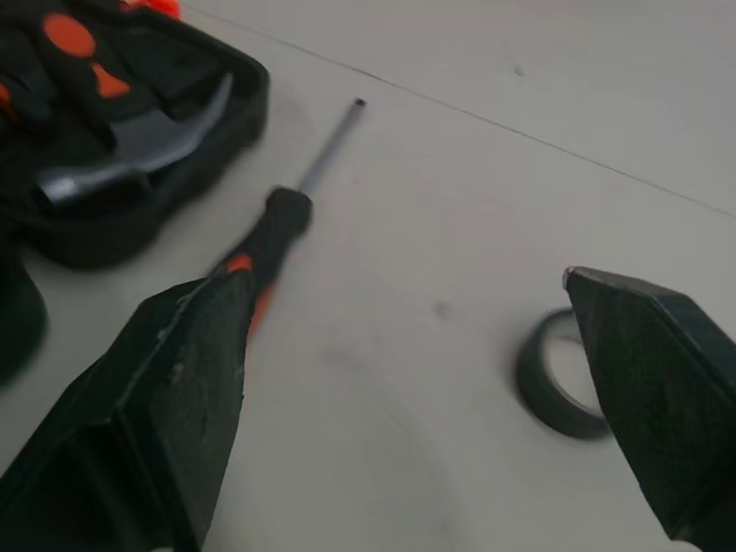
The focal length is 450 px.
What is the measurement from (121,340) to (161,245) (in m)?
0.15

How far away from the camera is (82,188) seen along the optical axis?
0.551 ft

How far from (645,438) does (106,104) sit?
21.5cm

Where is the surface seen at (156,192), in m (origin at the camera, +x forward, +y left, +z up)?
(0.184, 0.087, 0.035)

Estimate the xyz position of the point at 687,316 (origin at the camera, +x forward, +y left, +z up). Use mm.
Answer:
(66, -47, -6)

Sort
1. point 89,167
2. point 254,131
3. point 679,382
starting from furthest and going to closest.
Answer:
point 254,131
point 89,167
point 679,382

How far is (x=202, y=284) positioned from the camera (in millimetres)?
78

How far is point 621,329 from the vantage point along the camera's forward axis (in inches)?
3.02

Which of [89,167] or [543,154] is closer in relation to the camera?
[89,167]

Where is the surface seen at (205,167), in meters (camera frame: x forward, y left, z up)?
(0.204, 0.074, 0.050)

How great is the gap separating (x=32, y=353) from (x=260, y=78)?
0.509 feet

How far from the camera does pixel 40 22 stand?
7.53 inches

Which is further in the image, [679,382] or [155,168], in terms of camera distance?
[155,168]

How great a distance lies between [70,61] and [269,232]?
0.361 feet

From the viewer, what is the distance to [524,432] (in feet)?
0.55

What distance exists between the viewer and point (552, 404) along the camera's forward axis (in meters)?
0.17

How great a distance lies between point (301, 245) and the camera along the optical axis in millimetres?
209

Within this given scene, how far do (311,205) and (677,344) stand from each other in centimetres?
17.2

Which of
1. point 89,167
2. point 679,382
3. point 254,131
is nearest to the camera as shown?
point 679,382

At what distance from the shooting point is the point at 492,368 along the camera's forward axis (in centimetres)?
18.7

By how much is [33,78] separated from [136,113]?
42mm

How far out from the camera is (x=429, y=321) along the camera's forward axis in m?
0.20
